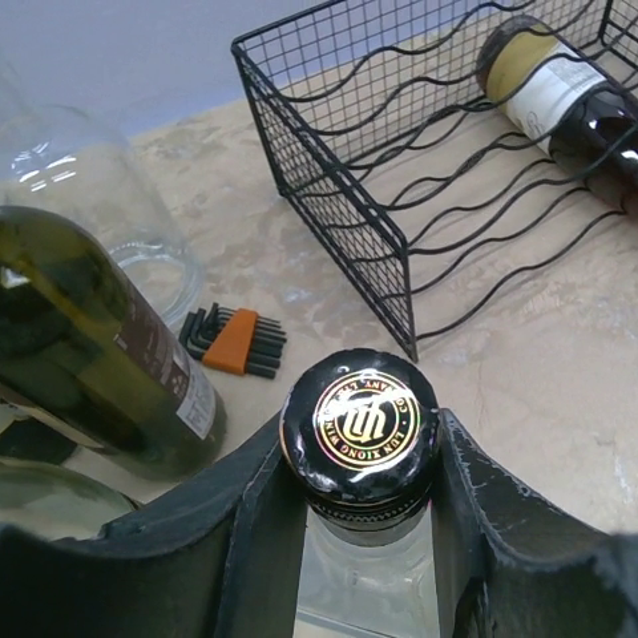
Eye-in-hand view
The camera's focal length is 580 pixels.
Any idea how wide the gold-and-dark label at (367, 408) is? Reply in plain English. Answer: My estimate is 0.8 inches.
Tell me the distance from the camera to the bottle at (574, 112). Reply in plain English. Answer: Roughly 17.2 inches.
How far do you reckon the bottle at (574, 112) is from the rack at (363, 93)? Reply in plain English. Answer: roughly 8.5 inches
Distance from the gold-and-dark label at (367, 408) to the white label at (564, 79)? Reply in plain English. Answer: That's roughly 16.3 inches.
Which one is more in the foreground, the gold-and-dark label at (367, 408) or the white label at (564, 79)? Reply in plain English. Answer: I'd say the gold-and-dark label.
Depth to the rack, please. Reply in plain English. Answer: It's about 21.9 inches away.
